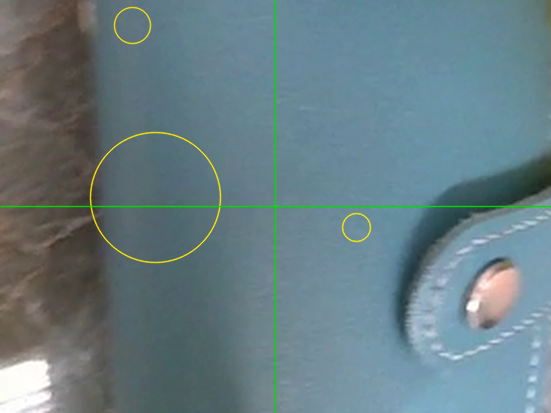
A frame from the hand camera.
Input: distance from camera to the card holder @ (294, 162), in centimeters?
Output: 8.9
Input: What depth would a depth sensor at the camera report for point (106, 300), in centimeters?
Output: 10.8
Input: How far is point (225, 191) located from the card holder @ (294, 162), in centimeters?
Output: 0.8
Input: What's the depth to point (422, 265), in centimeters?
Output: 10.2
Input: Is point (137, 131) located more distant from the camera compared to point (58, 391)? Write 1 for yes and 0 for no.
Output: 0
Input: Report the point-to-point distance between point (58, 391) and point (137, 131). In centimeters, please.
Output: 4.3
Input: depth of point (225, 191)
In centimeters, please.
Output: 8.5
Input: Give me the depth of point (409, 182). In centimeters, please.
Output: 9.9
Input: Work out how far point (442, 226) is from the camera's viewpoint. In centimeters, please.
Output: 10.4
